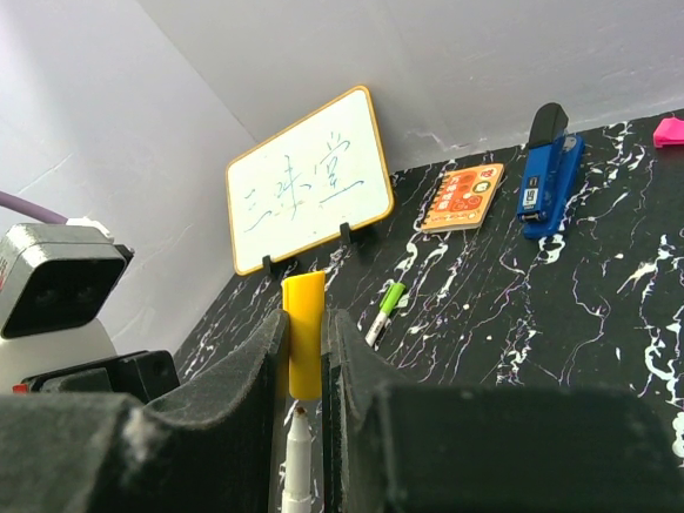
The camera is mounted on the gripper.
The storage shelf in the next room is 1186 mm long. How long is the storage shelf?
1186 mm
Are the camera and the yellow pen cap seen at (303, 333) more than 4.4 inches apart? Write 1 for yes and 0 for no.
1
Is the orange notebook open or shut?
Shut.
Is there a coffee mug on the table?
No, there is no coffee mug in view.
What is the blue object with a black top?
It is a stapler.
